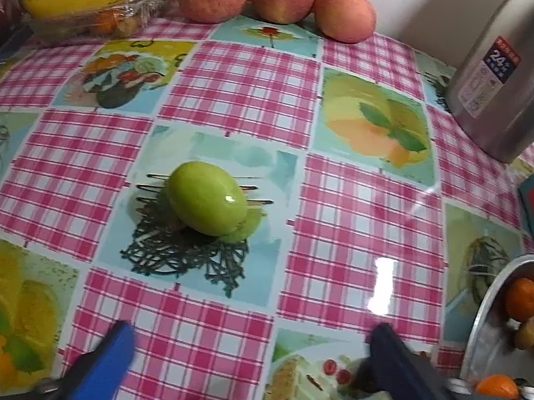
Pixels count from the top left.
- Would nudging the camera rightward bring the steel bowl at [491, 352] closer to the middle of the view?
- yes
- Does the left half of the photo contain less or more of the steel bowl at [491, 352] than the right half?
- less
